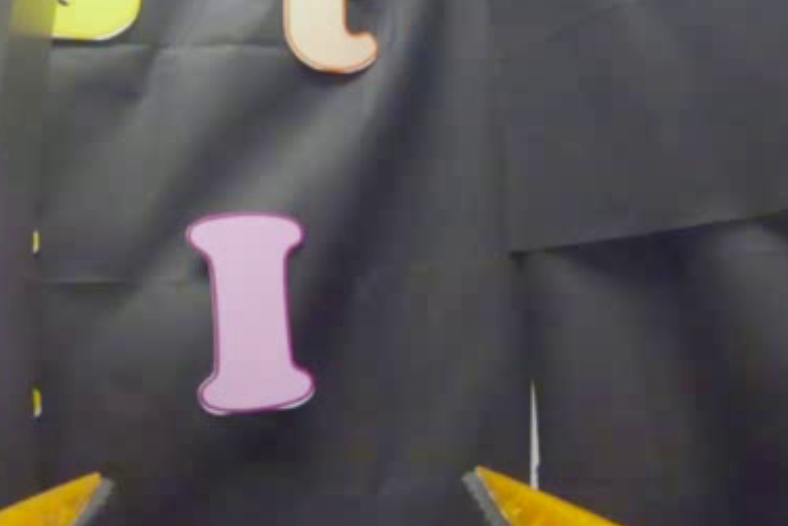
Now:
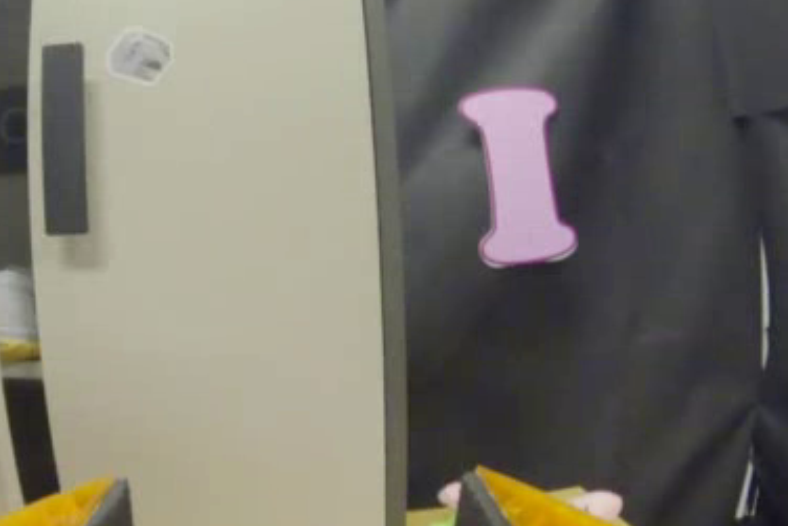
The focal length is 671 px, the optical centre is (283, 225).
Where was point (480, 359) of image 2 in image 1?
[190, 515]
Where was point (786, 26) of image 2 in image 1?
[586, 152]
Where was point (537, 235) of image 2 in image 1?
[267, 380]
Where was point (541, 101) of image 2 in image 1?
[285, 230]
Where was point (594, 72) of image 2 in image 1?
[353, 196]
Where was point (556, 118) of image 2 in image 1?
[300, 250]
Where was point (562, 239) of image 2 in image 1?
[297, 385]
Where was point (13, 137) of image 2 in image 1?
out of view
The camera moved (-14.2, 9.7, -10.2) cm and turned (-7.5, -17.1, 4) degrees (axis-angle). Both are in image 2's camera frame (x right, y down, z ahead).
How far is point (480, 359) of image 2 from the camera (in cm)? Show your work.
In image 1: (190, 515)
Lens distortion: too large to triangulate
Estimated depth ≈ 101.1 cm
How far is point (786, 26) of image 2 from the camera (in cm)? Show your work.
In image 1: (586, 152)
Lens distortion: too large to triangulate
Estimated depth ≈ 78.4 cm
